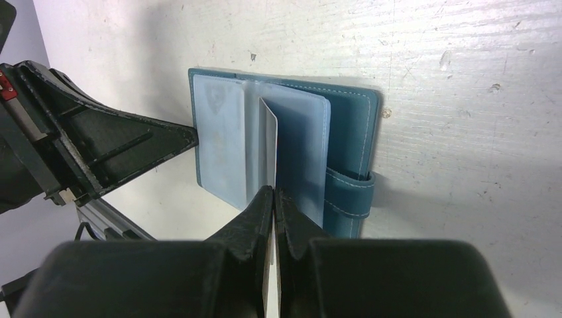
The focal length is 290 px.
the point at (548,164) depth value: 4.1 inches.
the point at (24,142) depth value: 7.1 inches.
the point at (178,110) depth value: 10.3 inches.
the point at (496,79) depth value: 4.2 inches.
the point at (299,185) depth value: 6.6 inches.
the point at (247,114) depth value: 7.4 inches.
